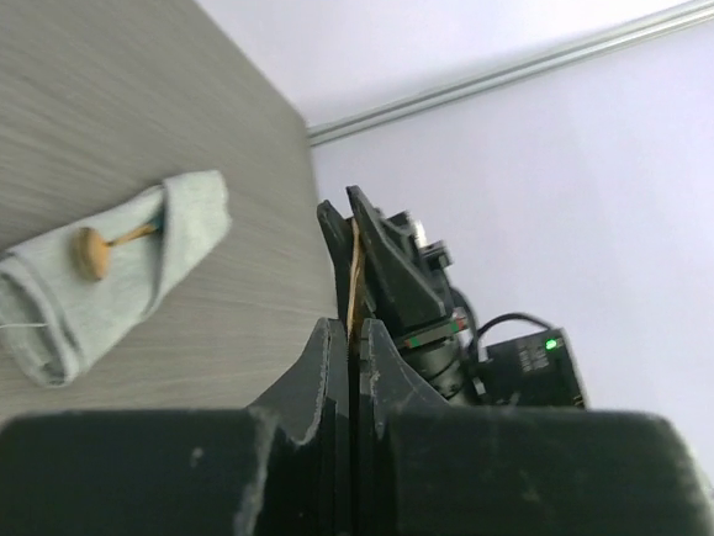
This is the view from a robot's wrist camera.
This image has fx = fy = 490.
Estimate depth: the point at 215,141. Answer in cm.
61.3 centimeters
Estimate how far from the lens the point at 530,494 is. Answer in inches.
1.2 inches
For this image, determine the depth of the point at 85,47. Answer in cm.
42.5 centimeters
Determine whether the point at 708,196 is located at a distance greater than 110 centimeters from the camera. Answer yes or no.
no
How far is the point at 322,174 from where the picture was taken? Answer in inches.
40.0 inches
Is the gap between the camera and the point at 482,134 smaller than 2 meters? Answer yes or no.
yes
